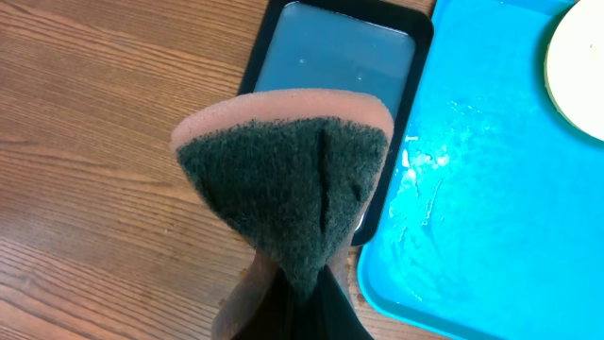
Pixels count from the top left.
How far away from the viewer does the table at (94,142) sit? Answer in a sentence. From where the picture was taken, the table at (94,142) is about 37.2 centimetres away.
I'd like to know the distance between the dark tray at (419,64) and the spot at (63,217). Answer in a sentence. A straight line from the dark tray at (419,64) to the spot at (63,217) would be 46.1 centimetres long.
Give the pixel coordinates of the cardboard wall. I don't see the cardboard wall anywhere in the frame.
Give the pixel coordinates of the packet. I can't tell, because I don't see any packet.
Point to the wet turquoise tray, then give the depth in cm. (491,189), 35.3 centimetres
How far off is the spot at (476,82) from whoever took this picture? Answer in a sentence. Along the camera's viewing axis, the spot at (476,82) is 36.5 centimetres out.
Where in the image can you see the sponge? (282,179)
